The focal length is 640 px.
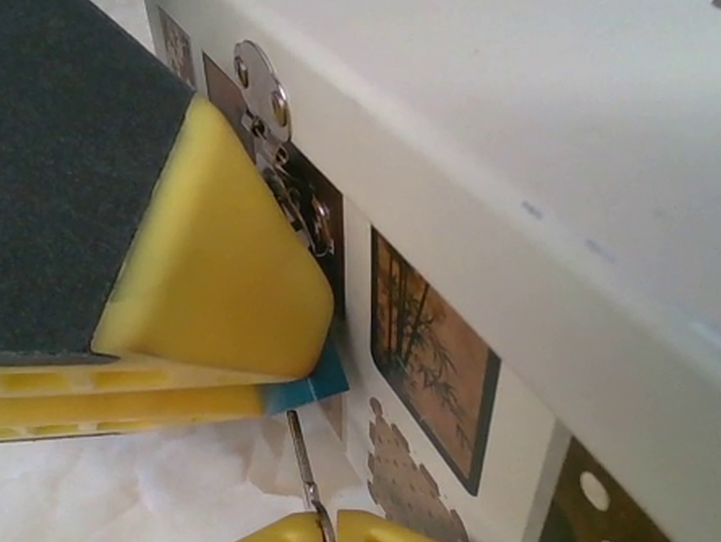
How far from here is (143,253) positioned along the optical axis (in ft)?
0.231

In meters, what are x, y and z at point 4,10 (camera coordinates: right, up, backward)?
(-0.041, 0.030, -0.073)

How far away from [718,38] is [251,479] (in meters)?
0.152

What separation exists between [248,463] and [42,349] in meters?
0.131

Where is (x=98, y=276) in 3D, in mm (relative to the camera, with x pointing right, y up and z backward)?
(-28, -1, -67)

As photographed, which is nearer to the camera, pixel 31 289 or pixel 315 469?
pixel 31 289

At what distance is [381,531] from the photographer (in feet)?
0.267

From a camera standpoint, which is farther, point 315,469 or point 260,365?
point 315,469

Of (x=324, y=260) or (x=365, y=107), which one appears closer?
(x=365, y=107)

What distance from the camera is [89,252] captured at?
0.223 ft

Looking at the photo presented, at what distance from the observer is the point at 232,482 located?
0.593ft

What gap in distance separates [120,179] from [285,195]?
0.042 metres

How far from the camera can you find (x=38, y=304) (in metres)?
0.064

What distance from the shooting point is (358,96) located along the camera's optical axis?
7.7 centimetres

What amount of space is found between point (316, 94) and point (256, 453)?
0.422 ft

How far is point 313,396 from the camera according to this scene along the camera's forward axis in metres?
0.102

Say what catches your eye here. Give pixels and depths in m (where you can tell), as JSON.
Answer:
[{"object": "cream box", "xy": [580, 156]}, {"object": "key", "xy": [307, 471], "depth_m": 0.175}]

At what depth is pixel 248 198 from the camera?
8.3 cm
